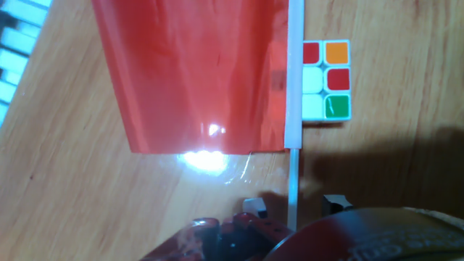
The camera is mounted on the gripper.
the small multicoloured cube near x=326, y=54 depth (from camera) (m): 0.222
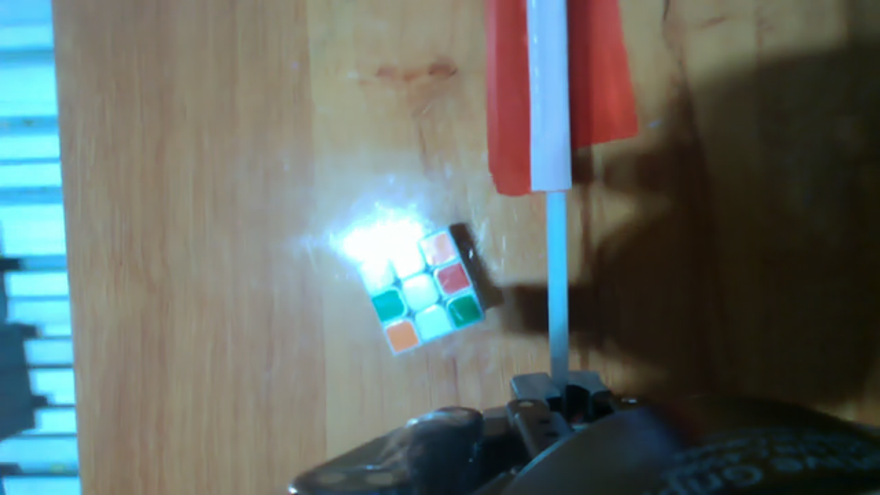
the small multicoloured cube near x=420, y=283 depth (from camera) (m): 0.336
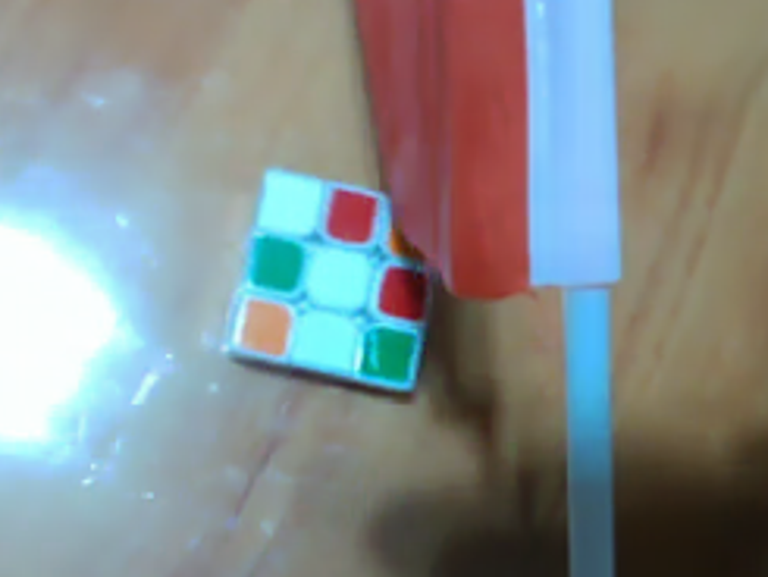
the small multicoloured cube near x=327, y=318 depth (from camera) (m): 0.411
